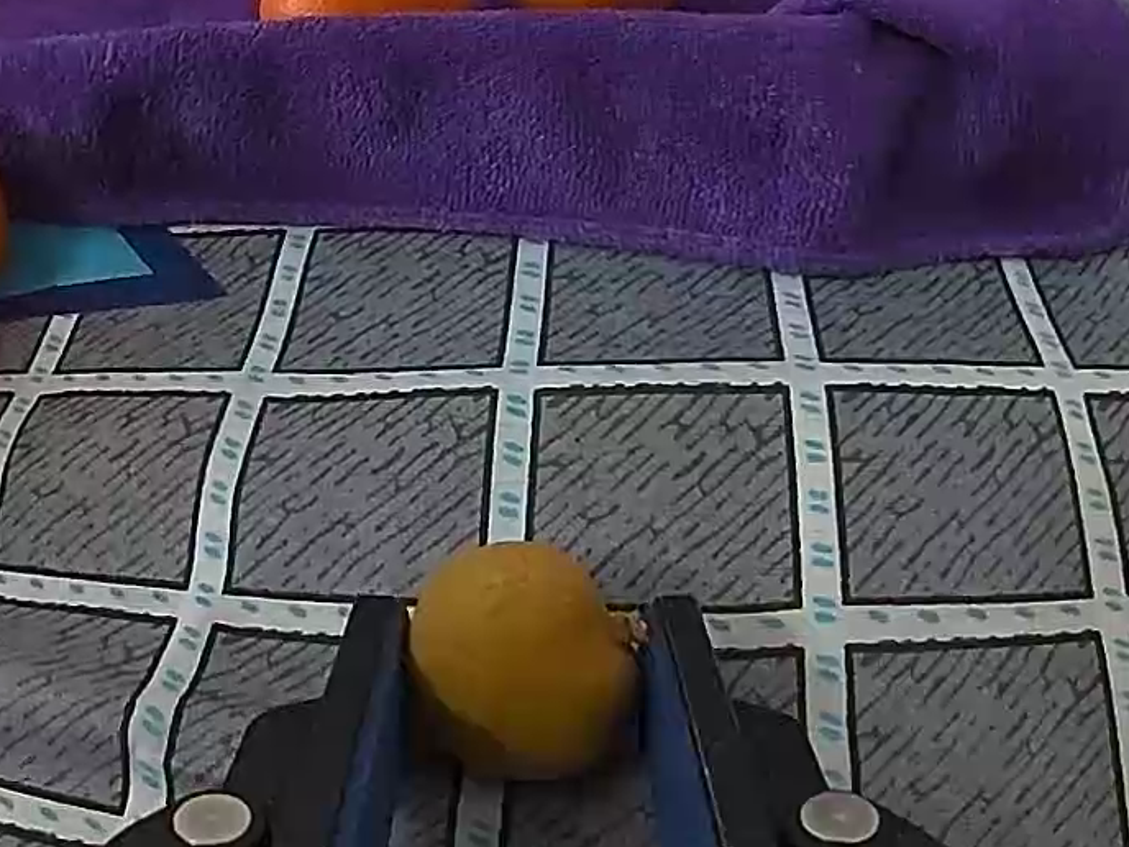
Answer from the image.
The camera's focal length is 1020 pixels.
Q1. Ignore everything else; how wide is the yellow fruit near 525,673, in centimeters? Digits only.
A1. 2.5

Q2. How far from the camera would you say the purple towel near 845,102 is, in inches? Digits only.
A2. 5.9

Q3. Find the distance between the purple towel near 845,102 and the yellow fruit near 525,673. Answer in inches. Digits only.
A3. 4.0

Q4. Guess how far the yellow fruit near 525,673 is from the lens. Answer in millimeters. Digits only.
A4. 104

